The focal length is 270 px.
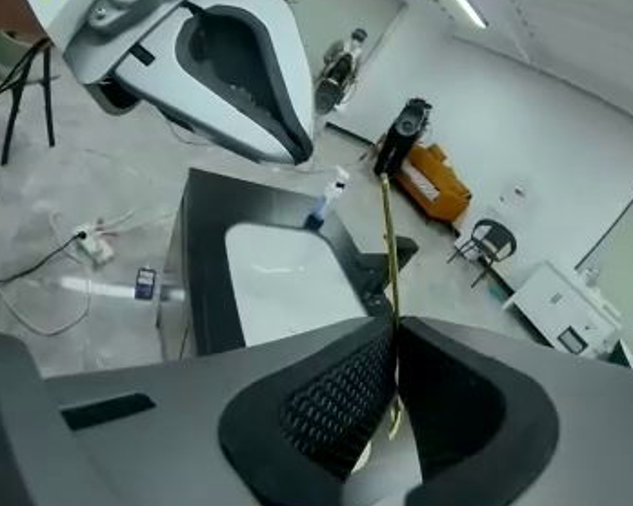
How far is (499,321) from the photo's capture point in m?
2.367

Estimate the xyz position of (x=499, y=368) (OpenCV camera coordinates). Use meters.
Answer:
(0.047, 0.035, 0.066)

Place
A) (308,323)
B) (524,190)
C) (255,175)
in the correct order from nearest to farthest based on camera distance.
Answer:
(308,323)
(255,175)
(524,190)

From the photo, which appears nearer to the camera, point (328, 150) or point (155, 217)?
point (155, 217)

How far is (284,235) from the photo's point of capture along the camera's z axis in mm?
732

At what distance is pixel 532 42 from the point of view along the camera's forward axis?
1.913 metres

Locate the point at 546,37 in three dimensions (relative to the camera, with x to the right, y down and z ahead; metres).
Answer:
(2.375, -2.238, 1.646)

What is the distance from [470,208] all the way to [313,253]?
10.441 ft

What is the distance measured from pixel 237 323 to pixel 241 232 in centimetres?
23.0

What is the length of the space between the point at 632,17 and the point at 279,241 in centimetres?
267.3

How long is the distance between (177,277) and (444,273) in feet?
8.177

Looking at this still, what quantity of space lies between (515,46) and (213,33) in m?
4.147

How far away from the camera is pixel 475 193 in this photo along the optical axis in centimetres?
308.6

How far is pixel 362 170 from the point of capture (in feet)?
11.871

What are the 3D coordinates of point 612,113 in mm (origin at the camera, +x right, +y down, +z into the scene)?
(3140, -1341, 1596)

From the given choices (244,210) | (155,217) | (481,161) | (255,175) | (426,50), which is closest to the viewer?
(244,210)

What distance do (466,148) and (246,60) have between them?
3.820m

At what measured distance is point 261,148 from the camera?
0.131 meters

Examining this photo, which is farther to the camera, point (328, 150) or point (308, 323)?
point (328, 150)

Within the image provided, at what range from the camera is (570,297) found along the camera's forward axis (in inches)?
79.30

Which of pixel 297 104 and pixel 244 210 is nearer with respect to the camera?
pixel 297 104

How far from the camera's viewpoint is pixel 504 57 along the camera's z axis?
2.481 m

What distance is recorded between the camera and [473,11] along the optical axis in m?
1.766
